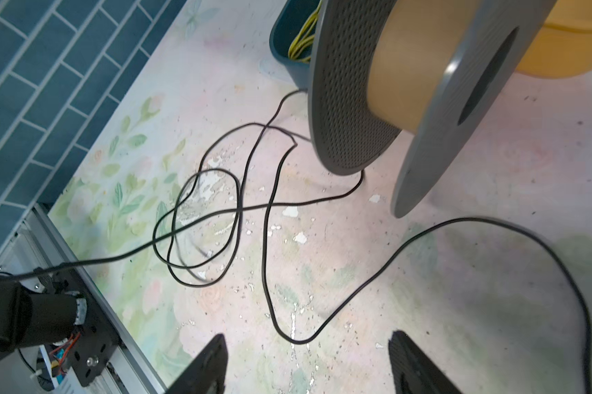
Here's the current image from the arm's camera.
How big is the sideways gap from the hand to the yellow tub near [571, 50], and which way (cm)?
Roughly 23.4 centimetres right for the yellow tub near [571, 50].
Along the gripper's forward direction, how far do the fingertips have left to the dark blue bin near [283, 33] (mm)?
Roughly 300 millimetres.
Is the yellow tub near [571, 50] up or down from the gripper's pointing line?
To aim directly at the yellow tub near [571, 50], the end effector must shift, in its own frame, up.
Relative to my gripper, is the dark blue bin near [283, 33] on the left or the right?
left
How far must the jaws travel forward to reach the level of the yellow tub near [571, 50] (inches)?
7.0 inches in the pointing direction.
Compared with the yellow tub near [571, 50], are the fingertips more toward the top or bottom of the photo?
The fingertips are nearer the bottom of the photo than the yellow tub near [571, 50].
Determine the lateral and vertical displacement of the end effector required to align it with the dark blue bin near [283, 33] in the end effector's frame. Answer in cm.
In the gripper's own frame, pointing the fingers straight at the dark blue bin near [283, 33] calls for a shift of 2.5 centimetres left and 14.6 centimetres up.
